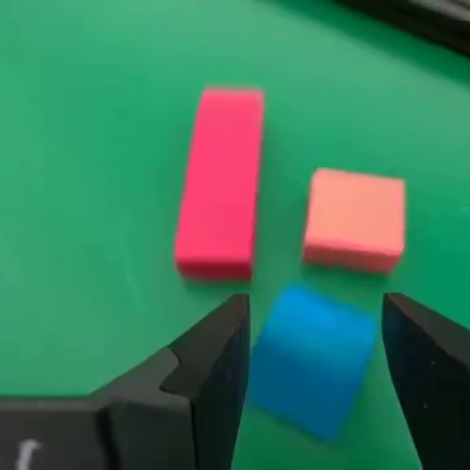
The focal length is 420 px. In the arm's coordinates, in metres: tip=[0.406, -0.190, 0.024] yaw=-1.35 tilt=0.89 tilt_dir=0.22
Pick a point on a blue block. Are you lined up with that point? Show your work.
Blue block: at (307, 355)
Spot straight below the gripper: (310, 322)
Error right in the picture ≈ -0.001 m
Error up in the picture ≈ -0.009 m
Picture right, in the arm's axes = (cos(yaw), sin(yaw)) = (cos(-1.35), sin(-1.35)) = (0.219, -0.976)
Picture up, in the arm's axes = (-sin(yaw), cos(yaw)) = (0.976, 0.219)
Move = error right × picture right + error up × picture up = -0.001 × (0.219, -0.976) + (-0.009) × (0.976, 0.219) = (-0.009, -0.001) m
Goal = tip + move = (0.406, -0.190) + (-0.009, -0.001) = (0.397, -0.191) m
Distance to move = √((-0.009)² + (-0.001)²) = 0.009 m
Lined up (within 0.02 m)? 0.009 < 0.02, so yes
